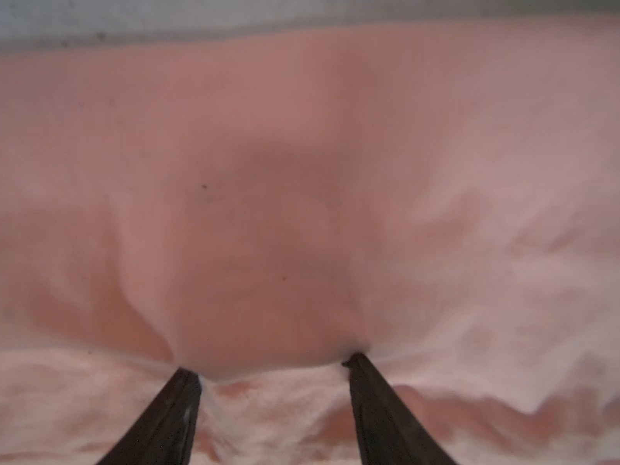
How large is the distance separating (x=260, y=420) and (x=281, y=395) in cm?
1.4

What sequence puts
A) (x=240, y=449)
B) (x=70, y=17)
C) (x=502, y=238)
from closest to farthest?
(x=70, y=17) < (x=502, y=238) < (x=240, y=449)

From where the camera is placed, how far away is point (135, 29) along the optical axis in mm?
57

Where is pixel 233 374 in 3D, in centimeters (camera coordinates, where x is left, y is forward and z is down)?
(2.7, 8.8, 4.5)

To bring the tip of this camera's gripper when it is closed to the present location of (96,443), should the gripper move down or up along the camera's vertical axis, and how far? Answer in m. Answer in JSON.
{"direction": "down", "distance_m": 0.026}

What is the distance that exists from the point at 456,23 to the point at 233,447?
14.7 cm

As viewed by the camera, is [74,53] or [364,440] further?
[364,440]

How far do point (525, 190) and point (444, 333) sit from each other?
4.7 centimetres

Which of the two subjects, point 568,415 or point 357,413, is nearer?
point 357,413

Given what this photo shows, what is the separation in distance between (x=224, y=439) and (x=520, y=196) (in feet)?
0.410

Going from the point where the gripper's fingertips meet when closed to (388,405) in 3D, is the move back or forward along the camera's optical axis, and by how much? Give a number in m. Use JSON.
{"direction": "back", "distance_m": 0.021}

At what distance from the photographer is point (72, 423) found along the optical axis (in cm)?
8.7

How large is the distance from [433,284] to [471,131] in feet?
0.137

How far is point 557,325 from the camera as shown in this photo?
0.310ft

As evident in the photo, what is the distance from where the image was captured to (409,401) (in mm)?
110

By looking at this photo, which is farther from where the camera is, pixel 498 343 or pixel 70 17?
pixel 498 343

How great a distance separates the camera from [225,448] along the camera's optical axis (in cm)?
10.3

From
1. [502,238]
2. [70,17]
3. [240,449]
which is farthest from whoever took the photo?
[240,449]

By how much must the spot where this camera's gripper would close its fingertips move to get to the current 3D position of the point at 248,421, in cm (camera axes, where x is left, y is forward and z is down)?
(1.1, 0.4, 1.9)

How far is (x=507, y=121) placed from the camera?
0.226ft

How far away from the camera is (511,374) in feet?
0.339

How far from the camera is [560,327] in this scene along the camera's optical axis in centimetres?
9.5

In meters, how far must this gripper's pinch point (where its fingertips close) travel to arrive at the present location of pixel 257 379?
0.008

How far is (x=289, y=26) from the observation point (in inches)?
2.44

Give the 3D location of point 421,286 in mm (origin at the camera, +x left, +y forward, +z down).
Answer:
(-34, 86, 15)

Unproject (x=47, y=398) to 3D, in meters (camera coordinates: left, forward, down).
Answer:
(0.092, 0.082, 0.054)

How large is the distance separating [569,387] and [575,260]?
0.055 metres
